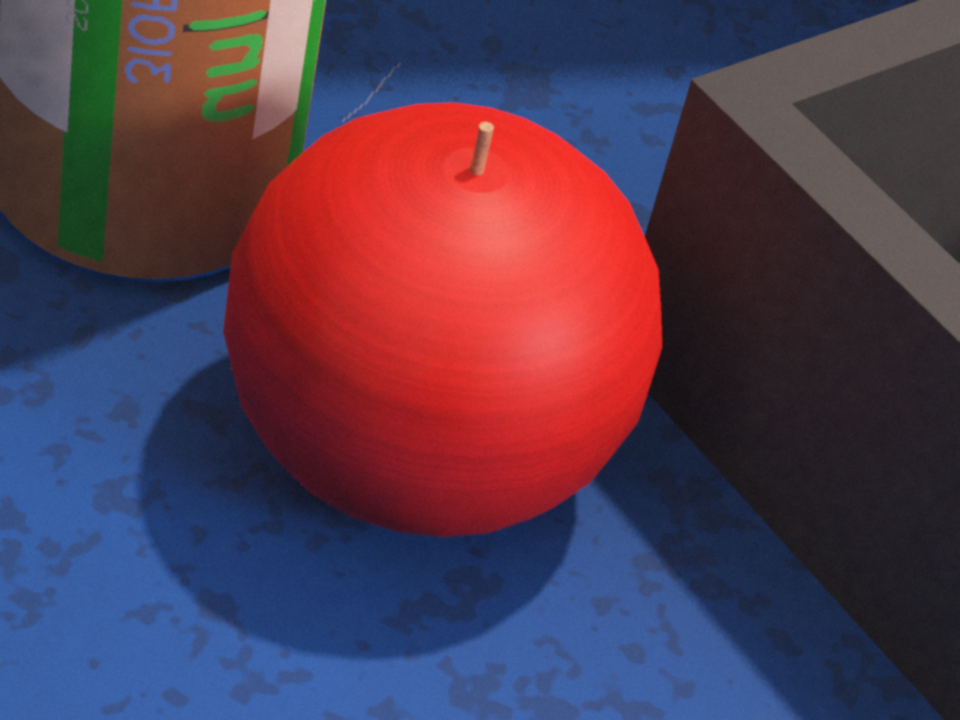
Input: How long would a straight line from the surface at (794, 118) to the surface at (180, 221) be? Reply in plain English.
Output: Close to 124 millimetres.
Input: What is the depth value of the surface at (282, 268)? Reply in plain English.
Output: Estimated at 420 millimetres.
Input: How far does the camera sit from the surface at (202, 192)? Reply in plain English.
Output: Roughly 475 millimetres from the viewpoint.
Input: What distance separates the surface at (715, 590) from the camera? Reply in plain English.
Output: 464 millimetres, roughly.
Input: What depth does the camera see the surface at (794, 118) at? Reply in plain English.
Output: Approximately 447 millimetres.
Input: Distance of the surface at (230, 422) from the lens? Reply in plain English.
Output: It's 472 millimetres away.
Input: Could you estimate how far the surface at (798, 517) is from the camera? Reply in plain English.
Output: 468 millimetres from the camera.
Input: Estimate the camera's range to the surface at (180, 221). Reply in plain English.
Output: Looks like 479 millimetres.
